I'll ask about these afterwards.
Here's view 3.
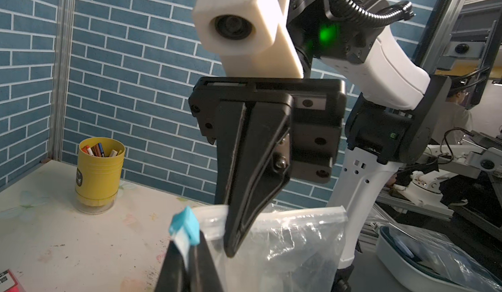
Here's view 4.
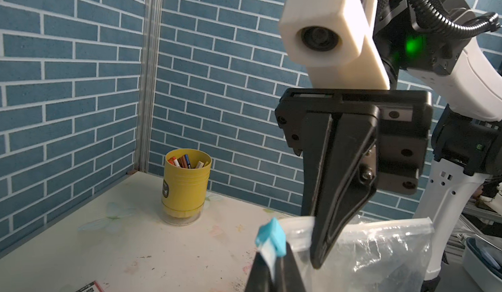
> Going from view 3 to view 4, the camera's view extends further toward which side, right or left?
Left
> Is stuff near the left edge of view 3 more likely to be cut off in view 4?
No
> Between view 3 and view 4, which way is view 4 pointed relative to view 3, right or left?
Left
